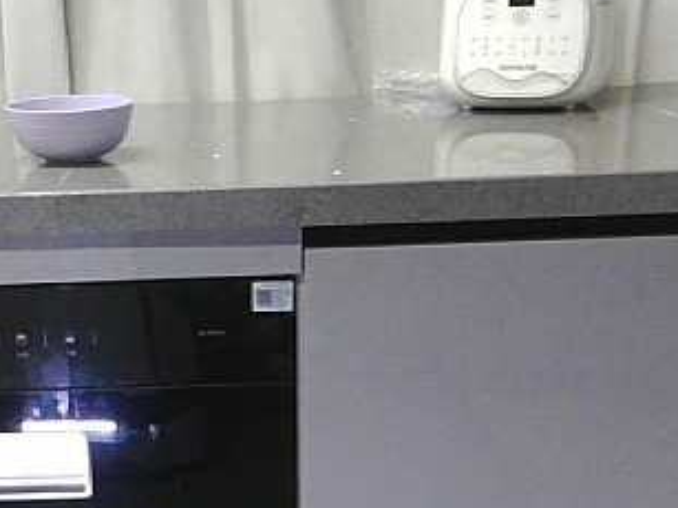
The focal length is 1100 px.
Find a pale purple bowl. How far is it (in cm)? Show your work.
Position in the image: (67, 127)
Endpoints: (14, 128), (126, 128)
Apparent span = 126 - 14 = 112 px
True span ≈ 11.2 cm
Depth = focal length × true span / apparent span = 1100 × 11.2 / 112 = 110.0 cm
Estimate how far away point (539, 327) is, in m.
1.071
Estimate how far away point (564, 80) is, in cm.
133.9
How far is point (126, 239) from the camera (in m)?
1.026
